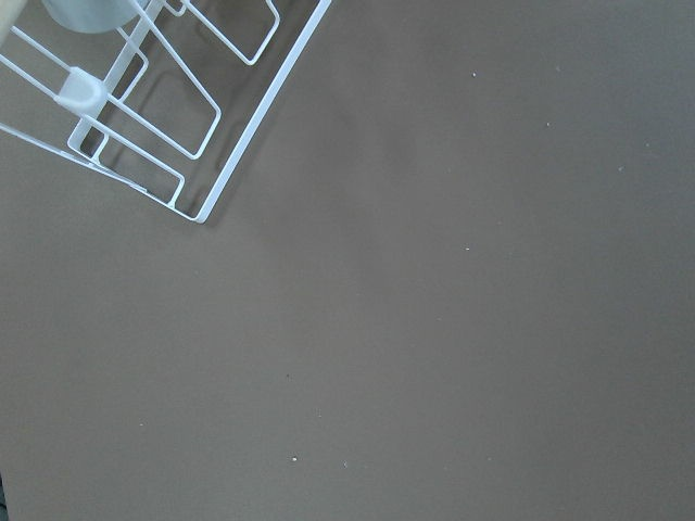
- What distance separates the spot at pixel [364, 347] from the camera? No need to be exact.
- 375 mm.
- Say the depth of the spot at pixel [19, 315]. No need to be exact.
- 418 mm.
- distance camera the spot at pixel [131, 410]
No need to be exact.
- 397 mm.
